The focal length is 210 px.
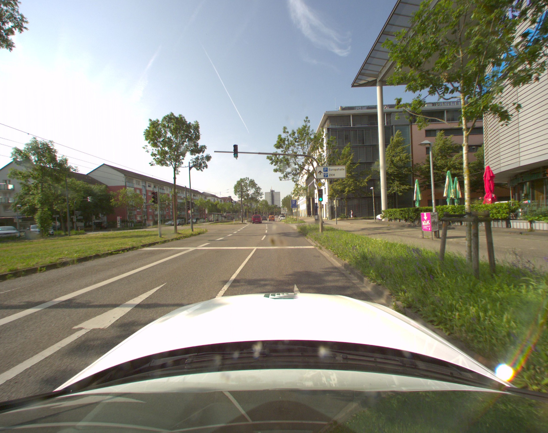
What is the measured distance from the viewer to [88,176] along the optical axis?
56.9 metres

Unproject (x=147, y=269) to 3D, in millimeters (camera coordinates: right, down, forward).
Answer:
(-3885, 1594, 6110)

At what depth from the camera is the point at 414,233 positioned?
38.8 feet

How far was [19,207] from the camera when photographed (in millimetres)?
36813

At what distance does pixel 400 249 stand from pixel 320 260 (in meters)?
2.45

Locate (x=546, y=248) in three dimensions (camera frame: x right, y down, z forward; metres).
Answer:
(8.24, 1.00, 6.30)

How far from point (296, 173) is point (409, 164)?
112ft

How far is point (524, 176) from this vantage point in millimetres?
13913

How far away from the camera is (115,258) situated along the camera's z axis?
26.4 ft

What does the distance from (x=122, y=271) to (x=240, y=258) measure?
351cm

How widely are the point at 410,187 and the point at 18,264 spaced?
144 feet

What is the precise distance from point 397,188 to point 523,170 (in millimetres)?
20166

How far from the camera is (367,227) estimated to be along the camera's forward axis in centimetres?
1807

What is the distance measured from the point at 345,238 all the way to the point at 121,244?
470 inches

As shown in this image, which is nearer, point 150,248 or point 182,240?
point 150,248

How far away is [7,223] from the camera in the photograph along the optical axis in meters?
42.1

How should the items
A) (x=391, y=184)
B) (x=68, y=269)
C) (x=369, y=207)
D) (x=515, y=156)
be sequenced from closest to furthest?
1. (x=68, y=269)
2. (x=515, y=156)
3. (x=391, y=184)
4. (x=369, y=207)

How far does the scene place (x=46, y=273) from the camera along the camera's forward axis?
5969mm

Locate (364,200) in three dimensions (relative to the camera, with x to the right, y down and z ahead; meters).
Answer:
(17.40, -2.90, 41.26)

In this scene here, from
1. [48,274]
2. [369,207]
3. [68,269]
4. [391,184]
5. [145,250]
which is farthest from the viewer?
[369,207]

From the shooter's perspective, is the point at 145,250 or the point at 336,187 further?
the point at 336,187

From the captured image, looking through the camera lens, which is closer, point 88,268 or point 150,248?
point 88,268

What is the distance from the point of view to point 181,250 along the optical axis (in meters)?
9.68
